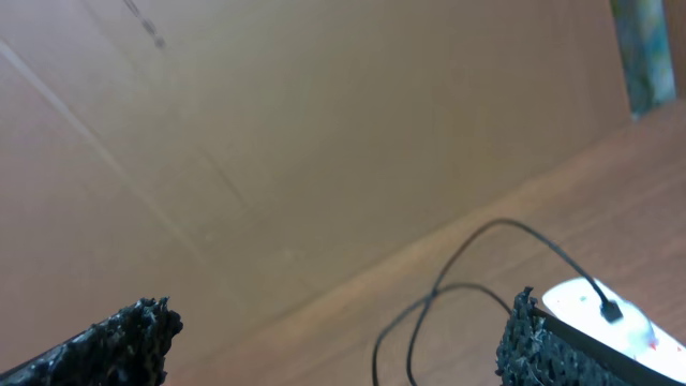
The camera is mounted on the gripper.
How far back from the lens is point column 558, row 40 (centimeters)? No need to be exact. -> 56 centimeters
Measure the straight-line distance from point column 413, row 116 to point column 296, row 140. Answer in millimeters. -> 201 millimeters
